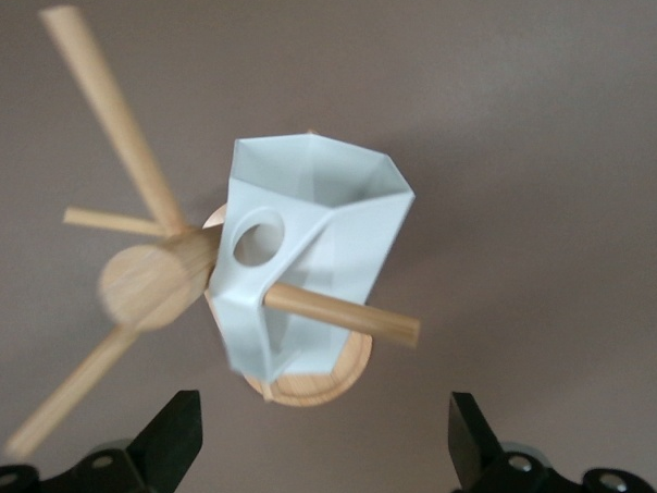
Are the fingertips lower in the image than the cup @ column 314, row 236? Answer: yes
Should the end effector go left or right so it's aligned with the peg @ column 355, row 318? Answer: right
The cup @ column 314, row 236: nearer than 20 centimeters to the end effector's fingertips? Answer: yes
